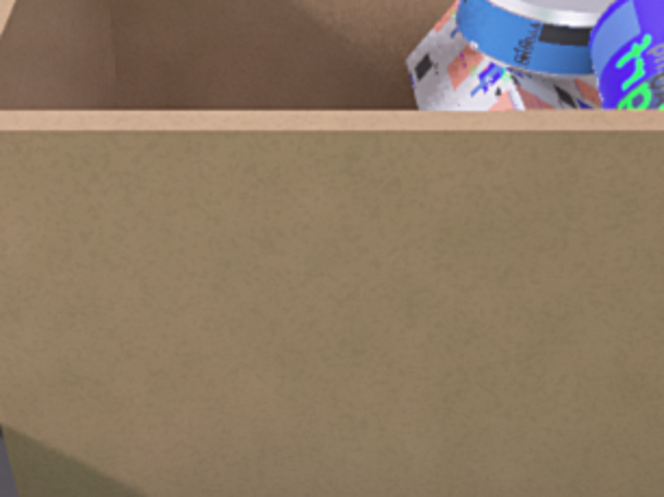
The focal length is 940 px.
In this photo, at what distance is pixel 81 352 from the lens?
1.066ft

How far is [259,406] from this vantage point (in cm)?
35.0

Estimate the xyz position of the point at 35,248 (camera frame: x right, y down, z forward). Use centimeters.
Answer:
(-9.4, 0.0, 29.2)

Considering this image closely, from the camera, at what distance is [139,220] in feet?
0.94

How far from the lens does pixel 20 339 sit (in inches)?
12.56

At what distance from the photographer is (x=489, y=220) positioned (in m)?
0.30

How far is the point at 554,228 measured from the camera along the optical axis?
0.986ft

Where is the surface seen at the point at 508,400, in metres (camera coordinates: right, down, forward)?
(0.062, 0.054, 0.354)

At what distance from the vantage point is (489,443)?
371 mm

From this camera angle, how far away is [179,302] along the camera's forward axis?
1.023 ft

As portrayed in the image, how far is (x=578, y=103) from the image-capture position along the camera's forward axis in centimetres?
48.9

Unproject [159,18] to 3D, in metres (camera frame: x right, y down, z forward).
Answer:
(-0.104, -0.139, 0.556)
